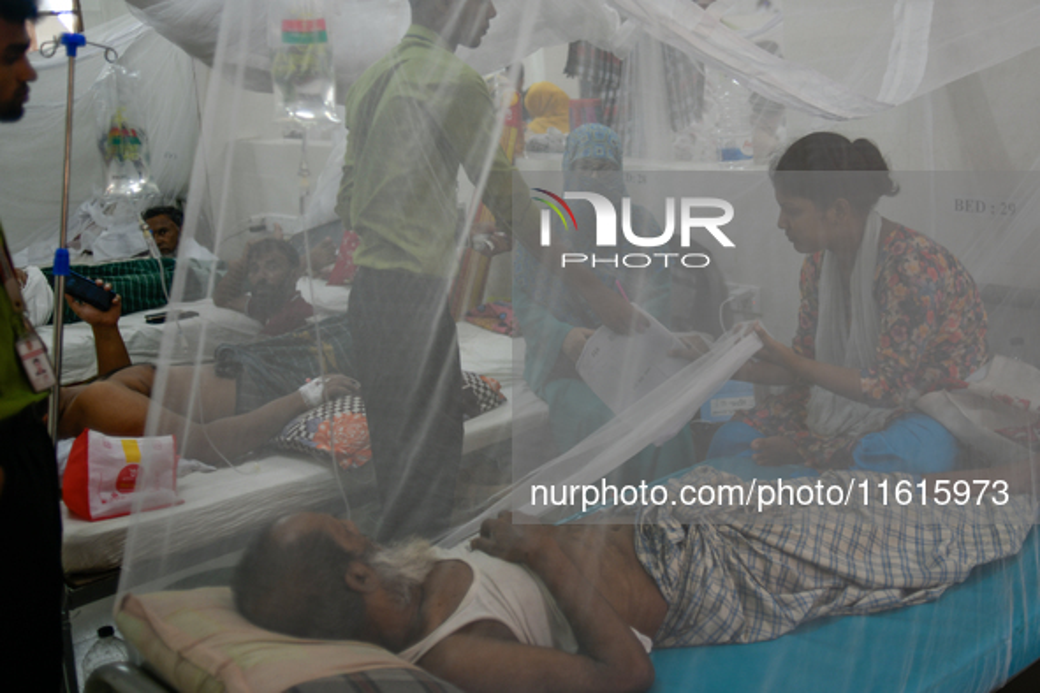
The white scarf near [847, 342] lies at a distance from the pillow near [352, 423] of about 124cm.
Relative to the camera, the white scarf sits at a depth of 265cm.
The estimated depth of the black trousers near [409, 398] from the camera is 258cm.
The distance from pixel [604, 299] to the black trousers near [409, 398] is 53cm.
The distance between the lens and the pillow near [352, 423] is 264cm.
